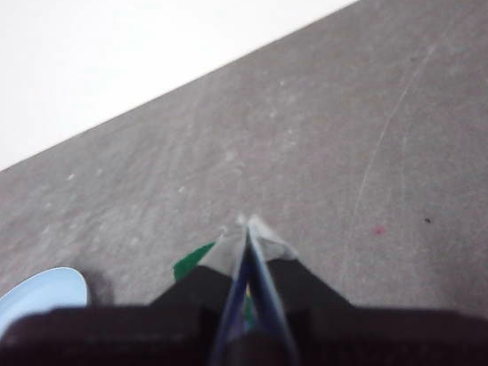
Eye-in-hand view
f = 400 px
### depth from camera for the light-blue round plate @ (54, 288)
(Unit: inches)
17.9 inches.

### Determine the lateral and vertical displacement of the end effector required to align it with the light-blue round plate @ (54, 288) in the tool frame. (Unit: inches)
8.6 inches to the left; 9.3 inches down.

